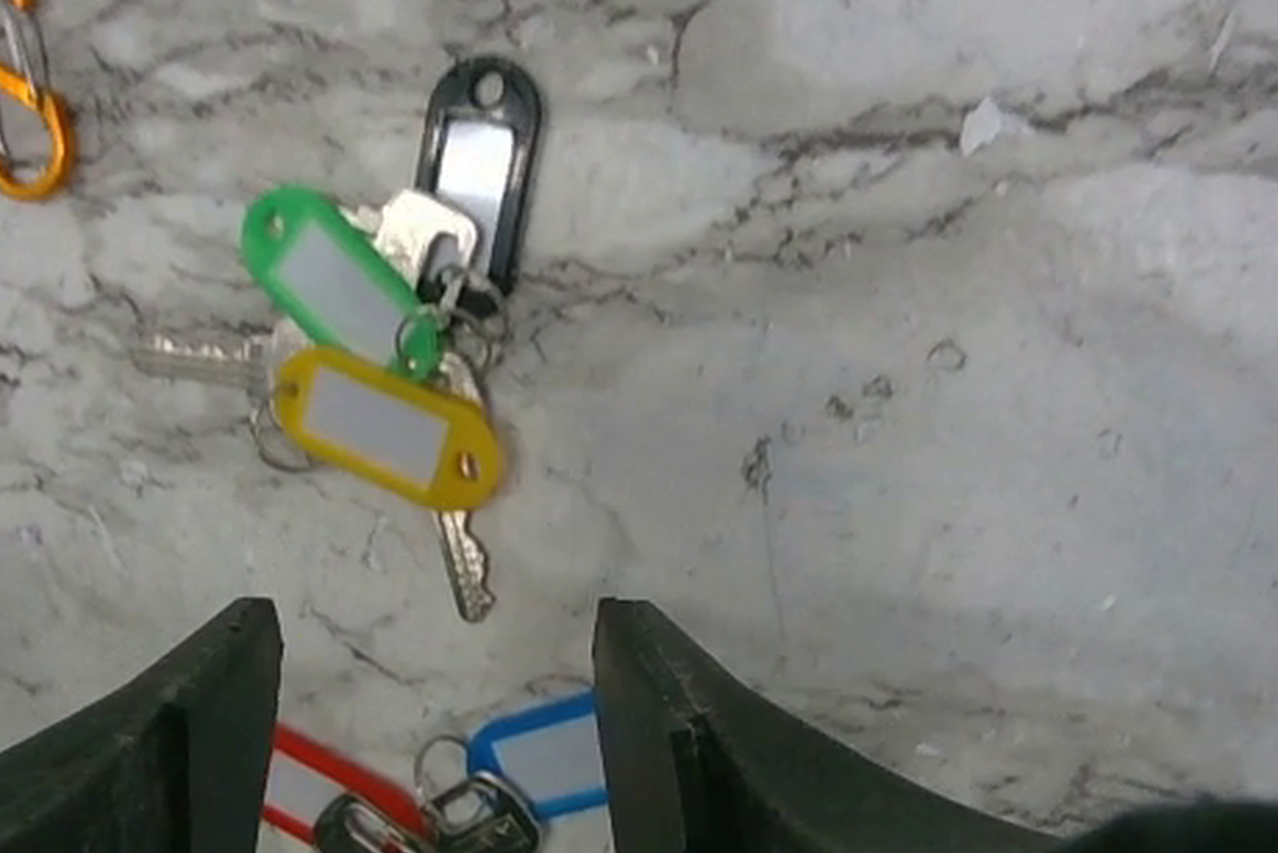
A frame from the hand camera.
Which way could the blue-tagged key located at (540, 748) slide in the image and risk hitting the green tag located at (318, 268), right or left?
left
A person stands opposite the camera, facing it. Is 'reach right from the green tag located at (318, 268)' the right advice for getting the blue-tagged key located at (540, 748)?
no
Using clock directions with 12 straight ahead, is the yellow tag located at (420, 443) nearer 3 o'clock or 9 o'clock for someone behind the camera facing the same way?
9 o'clock
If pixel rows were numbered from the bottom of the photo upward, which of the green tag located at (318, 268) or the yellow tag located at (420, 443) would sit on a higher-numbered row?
the green tag
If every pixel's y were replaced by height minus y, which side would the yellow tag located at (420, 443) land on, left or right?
left
